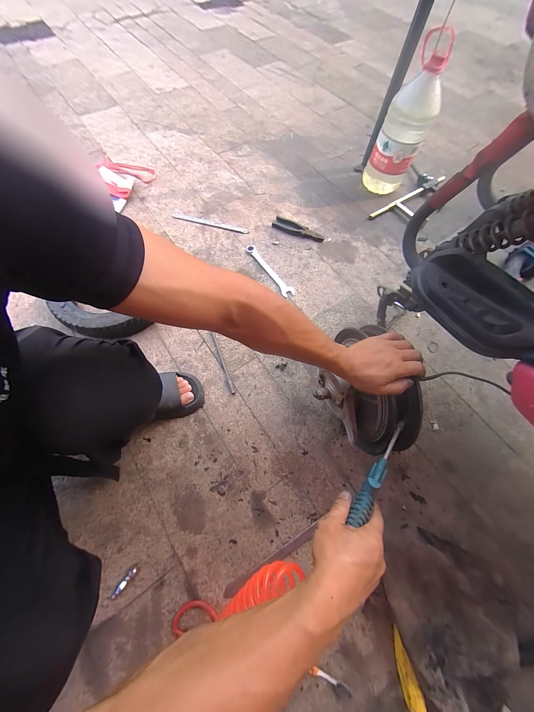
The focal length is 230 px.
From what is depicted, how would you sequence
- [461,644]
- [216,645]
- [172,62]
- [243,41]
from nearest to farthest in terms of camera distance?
[216,645]
[461,644]
[172,62]
[243,41]

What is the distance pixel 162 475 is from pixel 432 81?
1351mm

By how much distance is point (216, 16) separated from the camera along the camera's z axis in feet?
4.77

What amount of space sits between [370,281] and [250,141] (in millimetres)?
858

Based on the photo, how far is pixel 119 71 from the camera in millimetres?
1108

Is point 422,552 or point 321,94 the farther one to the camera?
point 321,94

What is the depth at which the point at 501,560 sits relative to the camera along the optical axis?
481 mm

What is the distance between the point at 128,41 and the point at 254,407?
6.473 feet

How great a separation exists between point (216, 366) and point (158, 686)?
52.5 cm

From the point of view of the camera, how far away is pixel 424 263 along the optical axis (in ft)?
1.31

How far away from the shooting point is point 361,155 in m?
1.04

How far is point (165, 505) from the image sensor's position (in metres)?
0.52

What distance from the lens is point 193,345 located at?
66.2cm

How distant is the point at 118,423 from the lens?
0.26 meters

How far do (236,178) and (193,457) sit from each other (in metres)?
1.05

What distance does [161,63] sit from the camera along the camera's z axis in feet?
3.79

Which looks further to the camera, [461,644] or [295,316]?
[461,644]

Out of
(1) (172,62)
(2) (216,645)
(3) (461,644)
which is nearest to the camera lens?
(2) (216,645)

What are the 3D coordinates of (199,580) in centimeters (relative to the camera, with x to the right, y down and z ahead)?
(-14.0, 46.6, 47.2)

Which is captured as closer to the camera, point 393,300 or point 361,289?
point 393,300

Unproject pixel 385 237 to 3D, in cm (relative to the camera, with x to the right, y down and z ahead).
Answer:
(44.1, -44.2, 84.9)

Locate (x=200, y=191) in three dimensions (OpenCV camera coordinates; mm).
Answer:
(-259, -641, 886)

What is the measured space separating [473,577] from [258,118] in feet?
5.79
